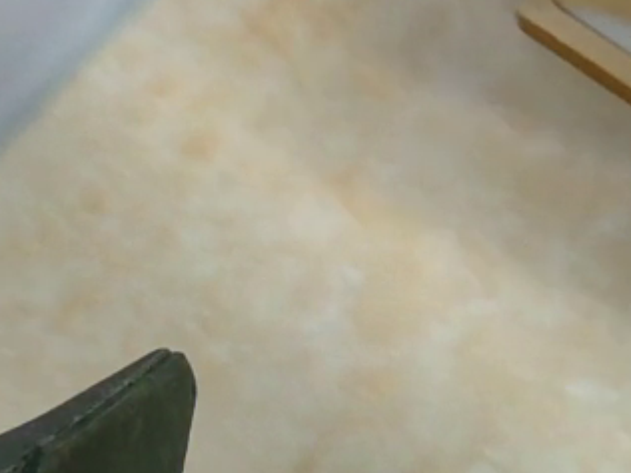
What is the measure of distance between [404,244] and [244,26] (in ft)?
0.631

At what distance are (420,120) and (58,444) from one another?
0.411 meters

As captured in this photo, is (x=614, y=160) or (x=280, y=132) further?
(x=280, y=132)

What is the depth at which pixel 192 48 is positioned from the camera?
57.6 centimetres

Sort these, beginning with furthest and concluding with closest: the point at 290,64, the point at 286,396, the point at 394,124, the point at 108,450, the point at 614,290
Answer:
the point at 290,64 → the point at 394,124 → the point at 286,396 → the point at 614,290 → the point at 108,450

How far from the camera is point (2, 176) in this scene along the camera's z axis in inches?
23.36

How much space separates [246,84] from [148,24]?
9.5 cm

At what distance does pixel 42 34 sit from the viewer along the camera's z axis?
1.991ft

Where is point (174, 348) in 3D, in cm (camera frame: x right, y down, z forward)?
(-7.7, 6.3, 50.0)

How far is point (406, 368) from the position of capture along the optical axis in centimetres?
44.4

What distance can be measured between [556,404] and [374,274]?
0.397 ft

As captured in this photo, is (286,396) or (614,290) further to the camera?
(286,396)

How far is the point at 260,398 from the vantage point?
46.8 cm

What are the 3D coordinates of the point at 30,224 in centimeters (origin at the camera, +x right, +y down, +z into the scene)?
(-17.5, -0.7, 56.9)

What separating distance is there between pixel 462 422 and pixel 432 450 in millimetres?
20

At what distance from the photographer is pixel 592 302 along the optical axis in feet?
1.379

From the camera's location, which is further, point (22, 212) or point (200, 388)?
point (22, 212)

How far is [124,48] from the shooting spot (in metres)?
0.597

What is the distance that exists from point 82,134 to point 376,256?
0.224 metres

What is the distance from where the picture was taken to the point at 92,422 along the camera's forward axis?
0.114 metres

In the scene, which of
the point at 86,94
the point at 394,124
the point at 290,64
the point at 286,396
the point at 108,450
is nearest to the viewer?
the point at 108,450

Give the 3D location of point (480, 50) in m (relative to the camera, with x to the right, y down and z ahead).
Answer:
(0.097, -0.108, 0.497)

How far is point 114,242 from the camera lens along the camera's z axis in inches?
21.33
